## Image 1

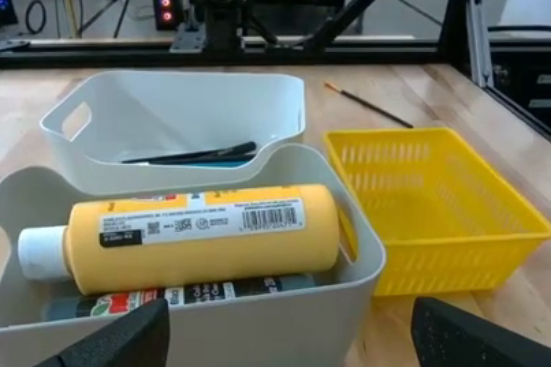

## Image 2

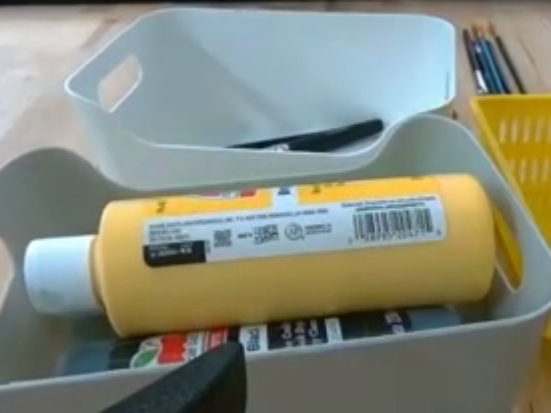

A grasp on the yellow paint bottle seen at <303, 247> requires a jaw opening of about 0.046 m.
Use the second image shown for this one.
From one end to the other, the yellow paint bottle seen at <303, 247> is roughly 0.165 m.
